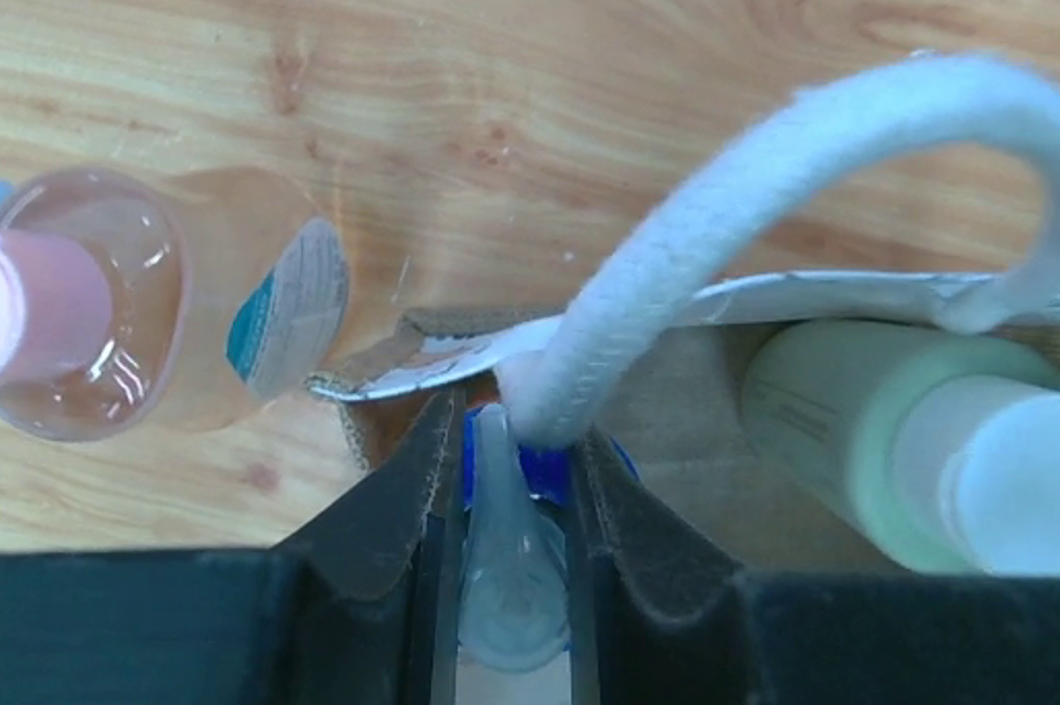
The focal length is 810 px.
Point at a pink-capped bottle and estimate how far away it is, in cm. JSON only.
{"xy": [112, 299], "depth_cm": 16.8}
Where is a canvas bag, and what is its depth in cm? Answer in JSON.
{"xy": [580, 372], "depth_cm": 11.3}
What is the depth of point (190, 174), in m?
0.337
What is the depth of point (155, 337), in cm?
17.9
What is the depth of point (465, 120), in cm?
33.5
